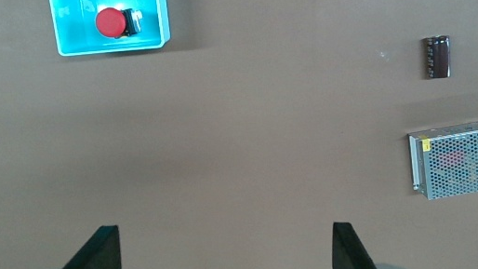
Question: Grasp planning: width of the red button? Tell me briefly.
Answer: Somewhere near 0.04m.

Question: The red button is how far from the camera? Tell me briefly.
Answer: Looks like 0.47m.

